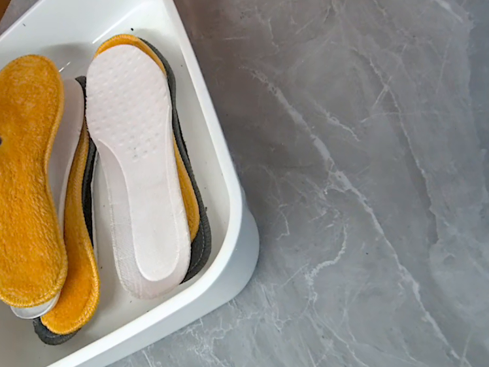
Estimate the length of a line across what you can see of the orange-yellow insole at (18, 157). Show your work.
Actual span: about 21.8 cm
Opposite edges: (17, 59), (21, 307)
Span in pixels = sqrt((21 - 17)^2 + (307 - 59)^2) = 248 px
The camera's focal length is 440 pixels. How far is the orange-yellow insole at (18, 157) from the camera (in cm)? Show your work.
Depth = focal length * actual span / span in pixels = 440 * 21.8 / 248 = 38.7 cm
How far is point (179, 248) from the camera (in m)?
0.30
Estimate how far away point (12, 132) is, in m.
0.38
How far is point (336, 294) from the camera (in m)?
0.28
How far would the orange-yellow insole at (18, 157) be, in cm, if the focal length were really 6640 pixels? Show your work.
Depth = focal length * actual span / span in pixels = 6640 * 21.8 / 248 = 583.7 cm
